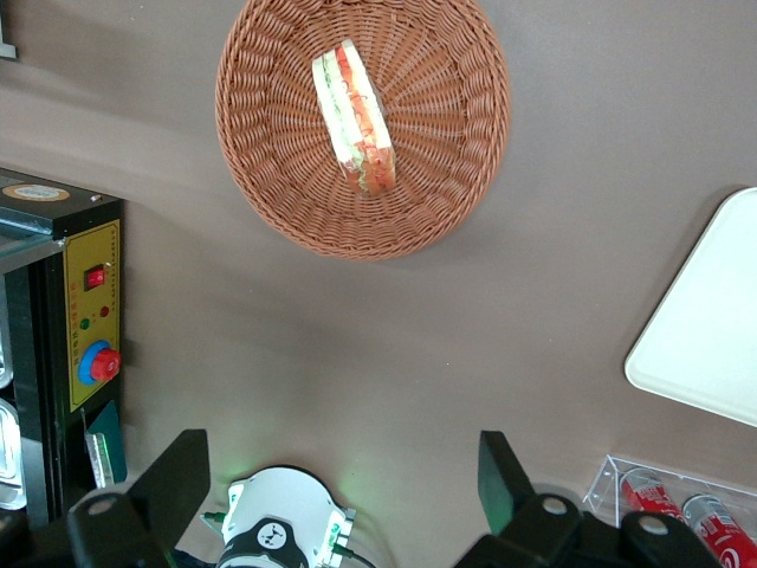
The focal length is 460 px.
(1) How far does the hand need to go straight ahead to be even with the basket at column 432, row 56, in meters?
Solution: 0.348 m
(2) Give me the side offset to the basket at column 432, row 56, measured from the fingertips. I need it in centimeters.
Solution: 6.6 cm right
